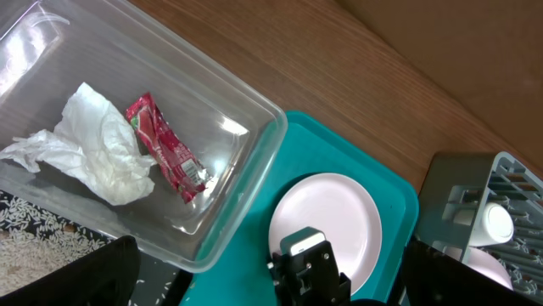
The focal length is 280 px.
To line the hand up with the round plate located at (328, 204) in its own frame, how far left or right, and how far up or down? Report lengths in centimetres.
8.4 to the right, then 18.0 down
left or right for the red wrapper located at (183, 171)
left
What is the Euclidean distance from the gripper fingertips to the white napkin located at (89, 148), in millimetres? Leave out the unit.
272
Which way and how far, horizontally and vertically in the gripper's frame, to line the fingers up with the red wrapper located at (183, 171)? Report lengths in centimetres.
10.4 to the left, then 8.7 down
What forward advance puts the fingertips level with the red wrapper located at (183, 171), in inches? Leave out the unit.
8.2
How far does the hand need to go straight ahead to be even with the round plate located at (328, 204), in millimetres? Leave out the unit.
271
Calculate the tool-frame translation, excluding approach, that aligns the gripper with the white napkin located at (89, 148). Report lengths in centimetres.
19.1 to the left, then 4.8 down
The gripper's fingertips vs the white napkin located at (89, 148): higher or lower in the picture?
lower
